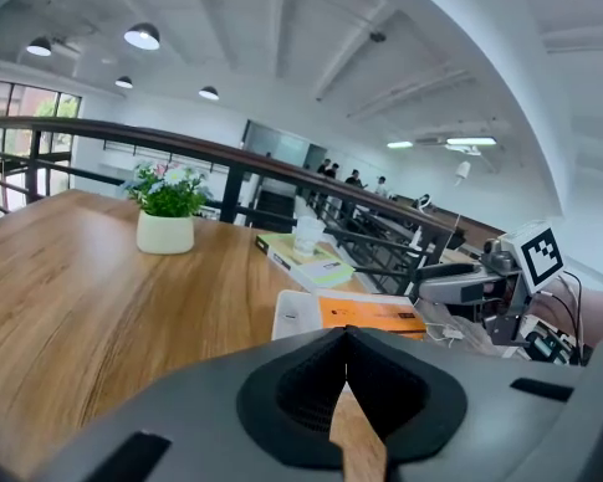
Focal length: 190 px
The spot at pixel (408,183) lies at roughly 5.53 meters from the camera.
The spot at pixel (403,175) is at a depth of 5.75 meters.
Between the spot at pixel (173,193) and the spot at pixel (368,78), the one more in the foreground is the spot at pixel (173,193).
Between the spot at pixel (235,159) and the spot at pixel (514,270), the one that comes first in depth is the spot at pixel (514,270).
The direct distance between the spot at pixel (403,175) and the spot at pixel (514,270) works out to 6.92 meters.
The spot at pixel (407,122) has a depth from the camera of 4.30 meters.
